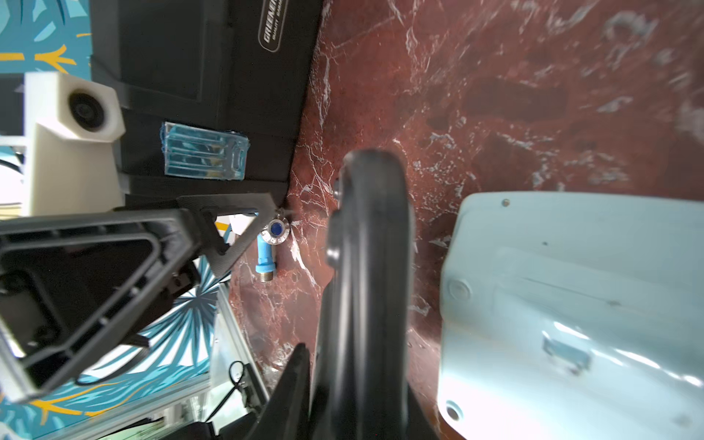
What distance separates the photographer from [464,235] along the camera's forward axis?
141 millimetres

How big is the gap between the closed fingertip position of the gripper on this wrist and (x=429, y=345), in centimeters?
11.5

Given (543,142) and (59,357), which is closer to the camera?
(59,357)

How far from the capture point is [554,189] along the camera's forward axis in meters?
0.128

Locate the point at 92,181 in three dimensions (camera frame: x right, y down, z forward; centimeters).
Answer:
(-15.1, -1.9, 14.7)

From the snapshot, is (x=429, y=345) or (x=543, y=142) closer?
(x=543, y=142)

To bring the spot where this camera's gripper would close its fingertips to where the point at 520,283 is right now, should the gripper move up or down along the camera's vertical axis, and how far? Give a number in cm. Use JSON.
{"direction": "up", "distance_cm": 2.2}

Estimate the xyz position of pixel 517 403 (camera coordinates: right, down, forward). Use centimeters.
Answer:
(8.7, 8.9, 12.5)

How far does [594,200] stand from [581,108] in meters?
0.043

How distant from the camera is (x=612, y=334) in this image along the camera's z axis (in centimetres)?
8.9

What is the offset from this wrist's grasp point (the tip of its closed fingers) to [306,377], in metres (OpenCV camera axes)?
(-0.013, -0.003, -0.017)

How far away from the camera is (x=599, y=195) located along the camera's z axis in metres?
0.110

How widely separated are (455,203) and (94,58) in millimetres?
292

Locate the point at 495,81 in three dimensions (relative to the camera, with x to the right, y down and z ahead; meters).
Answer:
(0.089, -0.074, 0.146)

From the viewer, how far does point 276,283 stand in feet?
1.217

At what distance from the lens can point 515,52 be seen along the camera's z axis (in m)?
0.138

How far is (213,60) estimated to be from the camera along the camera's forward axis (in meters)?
0.215

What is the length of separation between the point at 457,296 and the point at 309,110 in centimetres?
24.6

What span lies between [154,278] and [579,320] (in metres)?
0.169

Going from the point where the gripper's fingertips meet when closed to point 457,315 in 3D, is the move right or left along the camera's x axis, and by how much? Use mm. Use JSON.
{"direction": "right", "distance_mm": 60}

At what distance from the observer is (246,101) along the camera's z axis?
248 millimetres

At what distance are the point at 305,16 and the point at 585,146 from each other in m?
0.262

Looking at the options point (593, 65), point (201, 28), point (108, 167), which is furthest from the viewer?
point (201, 28)

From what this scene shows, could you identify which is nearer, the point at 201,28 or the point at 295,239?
the point at 201,28

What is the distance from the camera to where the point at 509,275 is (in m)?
0.116

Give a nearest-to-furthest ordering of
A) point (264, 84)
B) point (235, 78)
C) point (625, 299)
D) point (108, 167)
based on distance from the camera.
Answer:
point (625, 299), point (108, 167), point (235, 78), point (264, 84)

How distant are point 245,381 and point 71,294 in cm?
43.8
